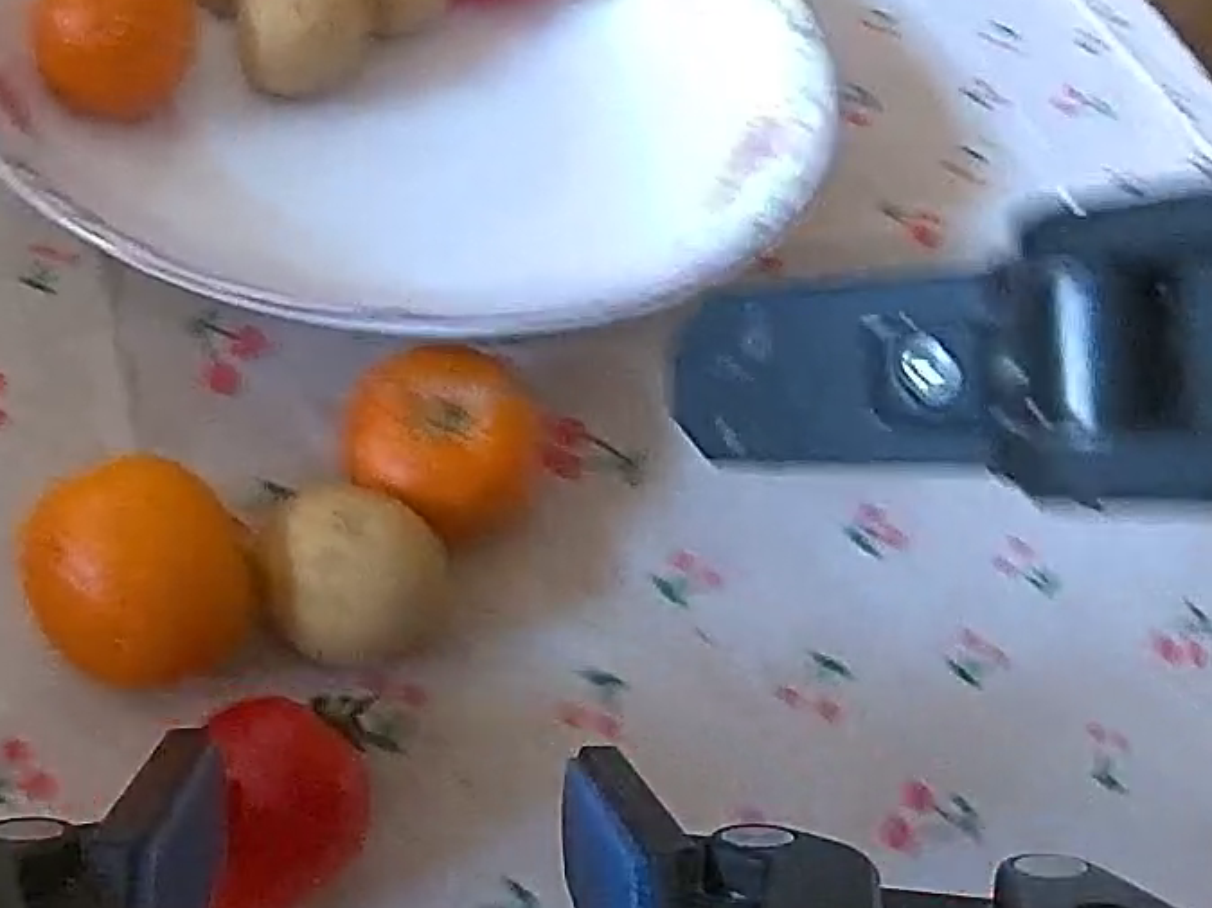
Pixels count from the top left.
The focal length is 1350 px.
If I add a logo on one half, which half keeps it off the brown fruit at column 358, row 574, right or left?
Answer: right
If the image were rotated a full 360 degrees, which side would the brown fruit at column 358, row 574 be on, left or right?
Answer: left
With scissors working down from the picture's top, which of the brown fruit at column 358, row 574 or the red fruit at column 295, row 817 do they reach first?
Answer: the brown fruit
